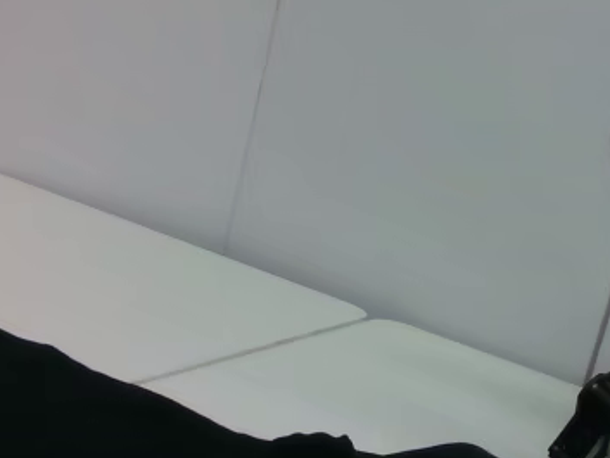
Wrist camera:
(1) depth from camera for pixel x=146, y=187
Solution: 103.3 centimeters
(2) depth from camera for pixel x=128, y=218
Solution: 104.5 centimeters
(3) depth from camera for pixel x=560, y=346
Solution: 86.8 centimeters
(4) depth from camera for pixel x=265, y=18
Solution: 96.2 centimeters
